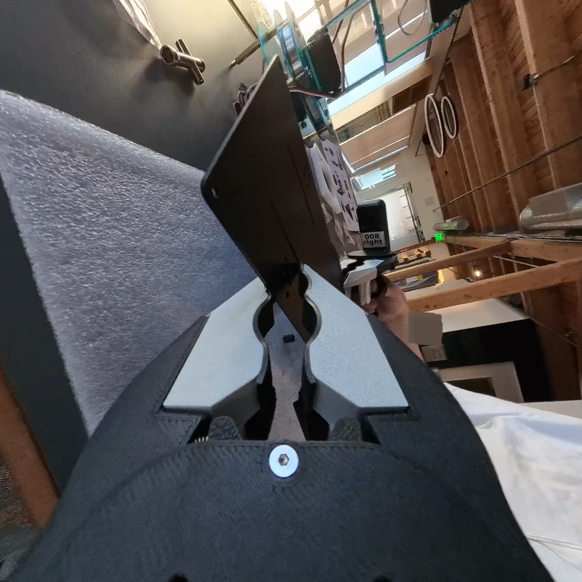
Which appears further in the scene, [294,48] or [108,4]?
[294,48]

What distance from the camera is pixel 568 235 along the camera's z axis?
10.092 feet

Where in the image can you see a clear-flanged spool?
[296,63]

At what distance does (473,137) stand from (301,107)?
6593 millimetres

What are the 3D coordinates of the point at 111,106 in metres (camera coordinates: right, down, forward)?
(-0.089, -0.091, 0.121)

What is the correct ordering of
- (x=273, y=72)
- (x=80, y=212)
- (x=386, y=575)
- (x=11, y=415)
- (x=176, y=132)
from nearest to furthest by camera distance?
(x=386, y=575) < (x=11, y=415) < (x=80, y=212) < (x=273, y=72) < (x=176, y=132)

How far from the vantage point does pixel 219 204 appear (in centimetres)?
8.2

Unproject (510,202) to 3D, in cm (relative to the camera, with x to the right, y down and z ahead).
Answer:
(441.6, -177.3, 491.7)

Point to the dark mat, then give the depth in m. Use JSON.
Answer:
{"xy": [78, 63], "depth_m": 0.111}

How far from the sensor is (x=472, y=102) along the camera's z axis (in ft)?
15.786

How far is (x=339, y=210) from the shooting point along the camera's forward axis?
583 mm

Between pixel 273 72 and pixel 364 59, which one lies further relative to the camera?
pixel 364 59

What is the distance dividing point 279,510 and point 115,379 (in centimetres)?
7.6

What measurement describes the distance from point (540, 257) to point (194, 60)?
4.738 meters

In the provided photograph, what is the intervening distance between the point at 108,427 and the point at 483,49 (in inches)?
243.08

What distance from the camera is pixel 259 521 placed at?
4.3 cm

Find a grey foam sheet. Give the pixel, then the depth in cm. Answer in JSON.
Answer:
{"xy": [94, 204], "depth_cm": 9.9}

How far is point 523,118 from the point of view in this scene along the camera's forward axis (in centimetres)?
382.6

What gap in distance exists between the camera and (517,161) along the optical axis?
394.8 centimetres

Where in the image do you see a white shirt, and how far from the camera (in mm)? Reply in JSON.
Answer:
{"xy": [519, 456], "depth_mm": 246}

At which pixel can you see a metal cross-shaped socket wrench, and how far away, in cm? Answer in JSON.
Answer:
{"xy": [182, 59], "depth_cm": 17.2}

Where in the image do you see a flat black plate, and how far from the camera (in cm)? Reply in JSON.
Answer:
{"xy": [264, 188], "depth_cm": 10.9}

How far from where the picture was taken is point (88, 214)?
9.6cm
